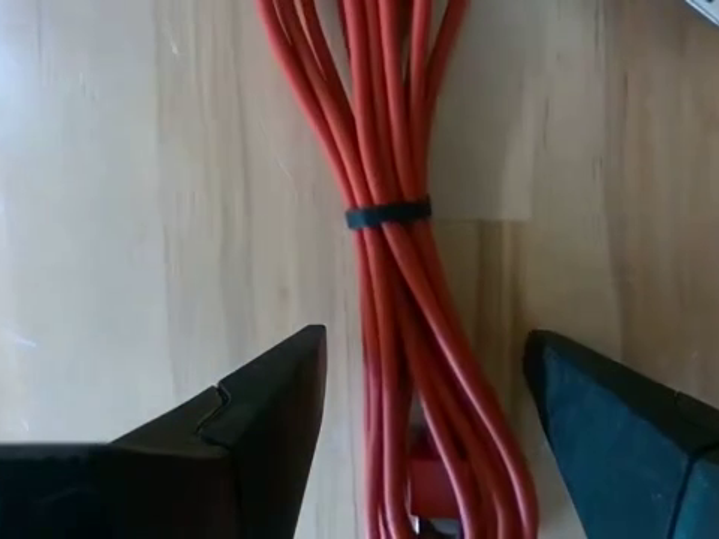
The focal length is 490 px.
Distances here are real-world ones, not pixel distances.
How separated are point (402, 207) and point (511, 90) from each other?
3.4 cm

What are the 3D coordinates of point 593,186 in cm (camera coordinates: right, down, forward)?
(4.8, -1.7, 9.6)

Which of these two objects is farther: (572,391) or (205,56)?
(205,56)

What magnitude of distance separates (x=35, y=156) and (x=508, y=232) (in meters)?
0.117

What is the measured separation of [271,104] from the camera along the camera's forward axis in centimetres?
11.0

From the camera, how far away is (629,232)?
96 millimetres

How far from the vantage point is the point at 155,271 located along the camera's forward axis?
4.85 inches

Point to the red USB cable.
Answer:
(403, 270)

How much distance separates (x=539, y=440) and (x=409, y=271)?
2.02 inches

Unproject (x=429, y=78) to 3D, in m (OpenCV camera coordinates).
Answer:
(0.014, -0.038, 0.097)

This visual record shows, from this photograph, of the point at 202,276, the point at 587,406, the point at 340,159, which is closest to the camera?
the point at 587,406

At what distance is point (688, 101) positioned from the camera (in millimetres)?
90

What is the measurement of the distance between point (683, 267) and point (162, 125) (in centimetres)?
11.9

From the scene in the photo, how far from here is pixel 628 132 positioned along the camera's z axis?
9.3 centimetres

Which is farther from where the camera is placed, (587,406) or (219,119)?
(219,119)

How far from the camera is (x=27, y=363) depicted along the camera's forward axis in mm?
137

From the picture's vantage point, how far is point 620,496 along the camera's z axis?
70 mm

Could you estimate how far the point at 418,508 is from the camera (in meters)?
0.102
